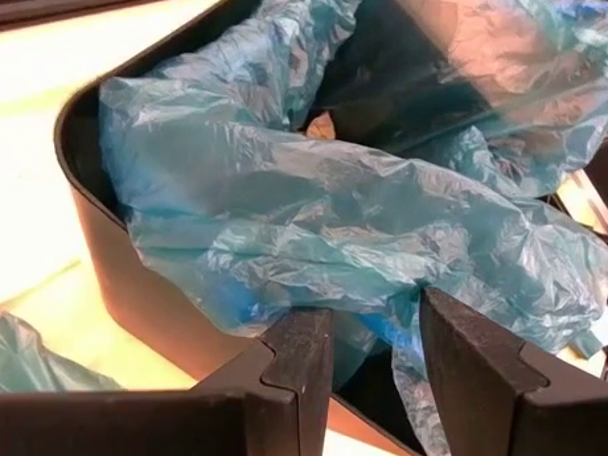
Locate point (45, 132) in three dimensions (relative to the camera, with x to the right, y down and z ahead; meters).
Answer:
(-0.196, -0.072, 0.344)

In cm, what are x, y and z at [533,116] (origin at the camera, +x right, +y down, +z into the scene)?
(11.8, -5.7, 21.0)

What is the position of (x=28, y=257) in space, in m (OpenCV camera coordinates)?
(-0.190, 0.020, 0.313)

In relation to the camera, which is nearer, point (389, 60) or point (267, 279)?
point (267, 279)

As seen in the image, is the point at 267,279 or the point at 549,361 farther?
the point at 267,279

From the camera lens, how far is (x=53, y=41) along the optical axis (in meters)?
0.370

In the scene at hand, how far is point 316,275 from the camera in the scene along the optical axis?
10.8cm

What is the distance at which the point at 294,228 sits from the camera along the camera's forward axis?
0.387 feet

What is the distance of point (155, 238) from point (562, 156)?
0.192 metres

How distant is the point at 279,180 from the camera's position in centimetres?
12.2

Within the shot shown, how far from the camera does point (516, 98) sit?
214 millimetres

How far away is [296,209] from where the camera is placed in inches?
4.78

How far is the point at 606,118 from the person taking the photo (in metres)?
0.189

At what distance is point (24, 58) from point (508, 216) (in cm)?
38.4

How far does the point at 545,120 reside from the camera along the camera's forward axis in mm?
207

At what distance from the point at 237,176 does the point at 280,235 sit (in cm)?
2.2

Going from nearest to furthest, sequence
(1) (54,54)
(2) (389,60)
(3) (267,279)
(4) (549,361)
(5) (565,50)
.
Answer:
(4) (549,361) → (3) (267,279) → (5) (565,50) → (2) (389,60) → (1) (54,54)

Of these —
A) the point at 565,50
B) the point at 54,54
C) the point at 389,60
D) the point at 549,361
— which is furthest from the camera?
the point at 54,54

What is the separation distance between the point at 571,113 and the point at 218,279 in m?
0.188

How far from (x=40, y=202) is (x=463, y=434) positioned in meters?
0.338

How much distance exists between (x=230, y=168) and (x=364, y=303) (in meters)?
0.053

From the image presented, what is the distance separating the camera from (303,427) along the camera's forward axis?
0.213 feet

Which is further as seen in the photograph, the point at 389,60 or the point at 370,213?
the point at 389,60
